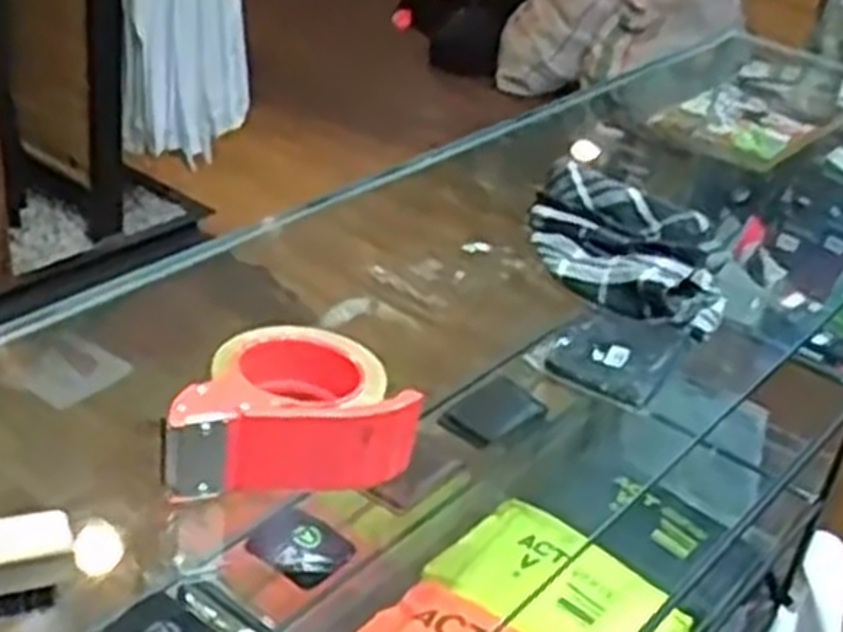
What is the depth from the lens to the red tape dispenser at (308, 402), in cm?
67.6
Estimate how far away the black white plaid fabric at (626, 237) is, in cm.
90.8
